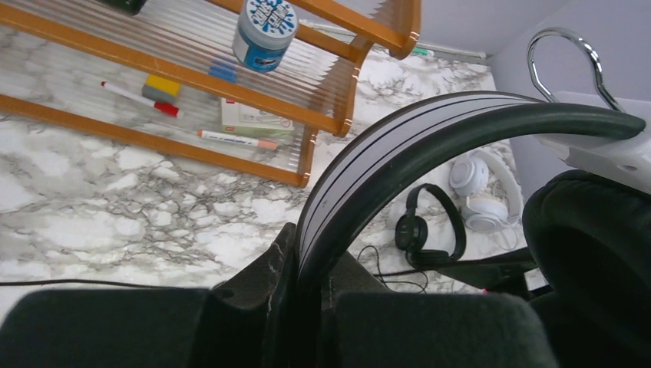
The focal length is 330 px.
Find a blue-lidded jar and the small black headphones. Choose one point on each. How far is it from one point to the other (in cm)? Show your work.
Blue-lidded jar: pixel (263, 31), depth ~ 35.9 cm
Small black headphones: pixel (410, 231), depth ~ 59.9 cm
Difference in the image plane ~ 33.1 cm
Depth difference = 59.9 - 35.9 = 24.0 cm
Distance = sqrt(difference in the image plane**2 + depth difference**2) = sqrt(33.1**2 + 24.0**2) = 40.9 cm
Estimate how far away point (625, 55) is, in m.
0.666
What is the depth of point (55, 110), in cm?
43.4
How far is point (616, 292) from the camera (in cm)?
13.6
